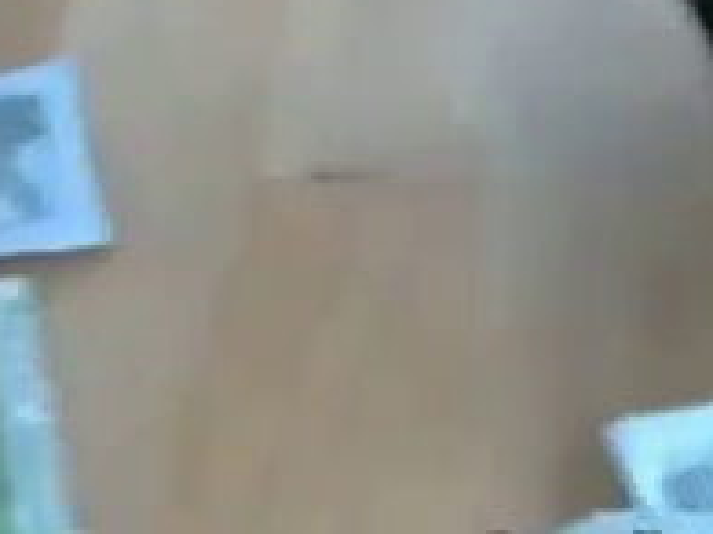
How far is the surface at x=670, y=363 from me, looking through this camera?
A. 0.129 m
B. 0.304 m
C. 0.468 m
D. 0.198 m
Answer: D. 0.198 m
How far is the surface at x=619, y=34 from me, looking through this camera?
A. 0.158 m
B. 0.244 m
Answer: B. 0.244 m
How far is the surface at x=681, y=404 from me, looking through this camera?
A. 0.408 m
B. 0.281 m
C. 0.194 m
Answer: C. 0.194 m
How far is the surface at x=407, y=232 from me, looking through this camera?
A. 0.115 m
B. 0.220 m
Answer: B. 0.220 m
